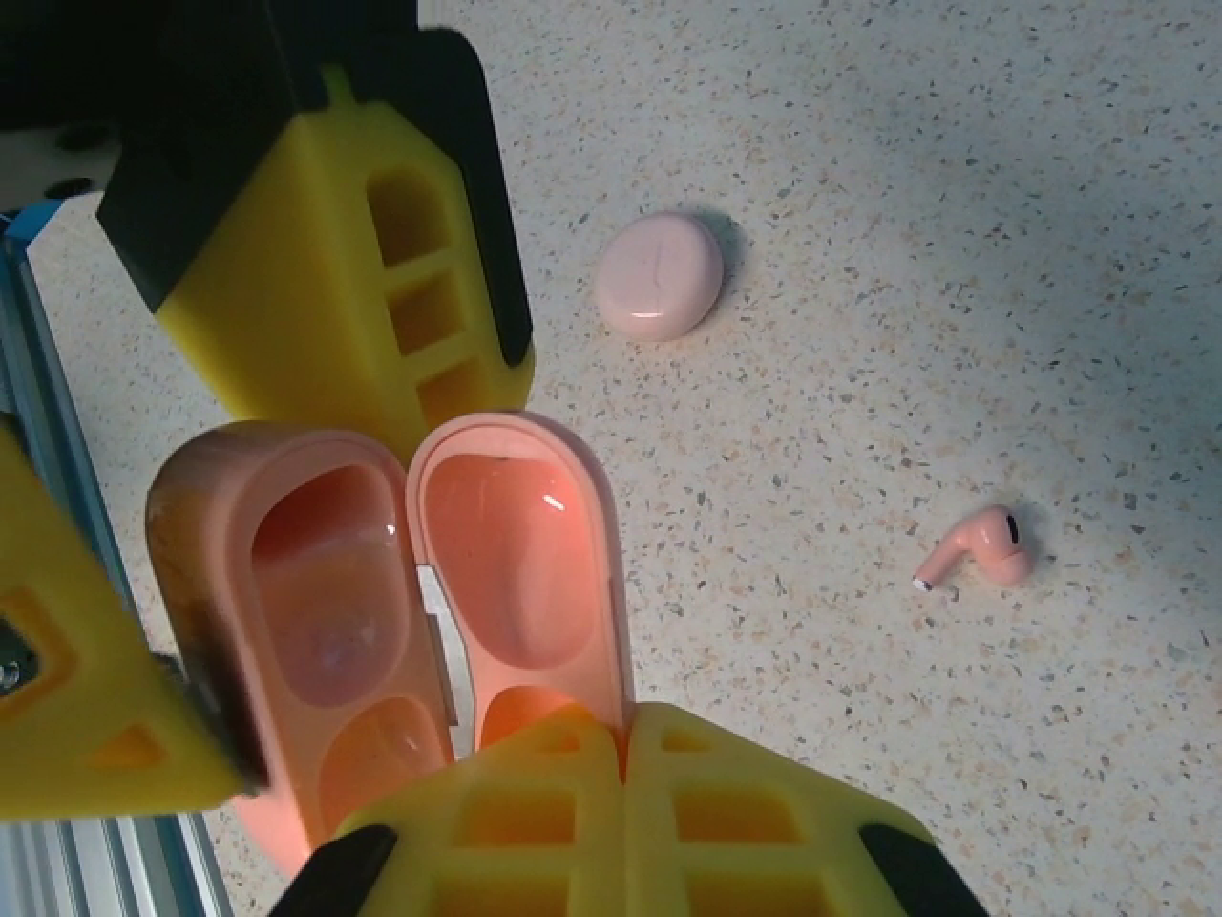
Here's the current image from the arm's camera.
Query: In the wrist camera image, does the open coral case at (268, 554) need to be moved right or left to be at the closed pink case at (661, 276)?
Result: Right
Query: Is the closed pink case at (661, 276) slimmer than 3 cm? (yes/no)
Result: No
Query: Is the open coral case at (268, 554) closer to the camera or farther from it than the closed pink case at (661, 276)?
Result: Closer
